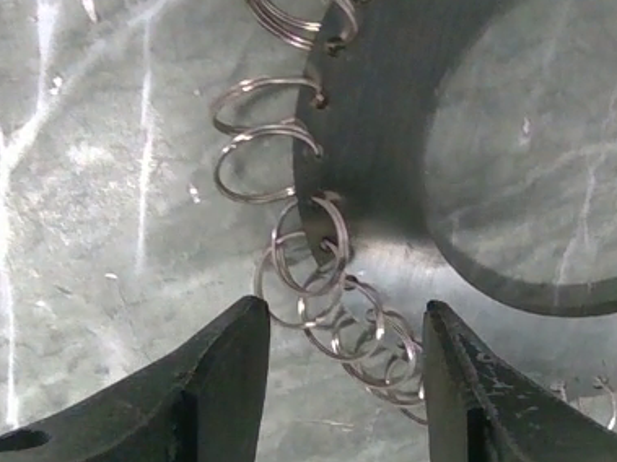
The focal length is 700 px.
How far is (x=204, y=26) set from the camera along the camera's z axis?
14.3 centimetres

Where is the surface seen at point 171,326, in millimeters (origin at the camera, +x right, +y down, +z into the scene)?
(-33, 23, 177)

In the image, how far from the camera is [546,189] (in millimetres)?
163

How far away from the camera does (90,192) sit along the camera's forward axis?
0.523 feet

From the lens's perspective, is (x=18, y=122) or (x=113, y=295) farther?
(x=113, y=295)

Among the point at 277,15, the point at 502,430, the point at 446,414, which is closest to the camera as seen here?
the point at 502,430

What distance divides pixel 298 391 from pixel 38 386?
6.6 cm

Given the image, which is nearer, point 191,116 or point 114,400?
point 114,400

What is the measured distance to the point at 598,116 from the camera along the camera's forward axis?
154mm

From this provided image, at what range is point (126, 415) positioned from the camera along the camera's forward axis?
0.088 metres

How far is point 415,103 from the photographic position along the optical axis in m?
0.147

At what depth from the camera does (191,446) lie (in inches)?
3.41

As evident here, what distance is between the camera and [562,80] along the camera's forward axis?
150 millimetres

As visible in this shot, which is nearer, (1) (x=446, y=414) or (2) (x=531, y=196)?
(1) (x=446, y=414)

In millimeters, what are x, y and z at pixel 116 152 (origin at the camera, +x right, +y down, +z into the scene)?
(-41, -17, 155)

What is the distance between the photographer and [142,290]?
0.564 feet

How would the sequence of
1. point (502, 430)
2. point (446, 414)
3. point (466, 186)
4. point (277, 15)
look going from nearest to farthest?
1. point (502, 430)
2. point (446, 414)
3. point (277, 15)
4. point (466, 186)

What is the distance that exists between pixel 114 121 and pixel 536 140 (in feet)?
0.304

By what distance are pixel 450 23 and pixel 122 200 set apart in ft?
0.264

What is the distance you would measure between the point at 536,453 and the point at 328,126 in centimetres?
9.2

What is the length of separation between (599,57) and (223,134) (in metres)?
0.083

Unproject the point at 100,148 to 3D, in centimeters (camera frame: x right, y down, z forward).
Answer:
(-4.4, -1.8, 15.4)
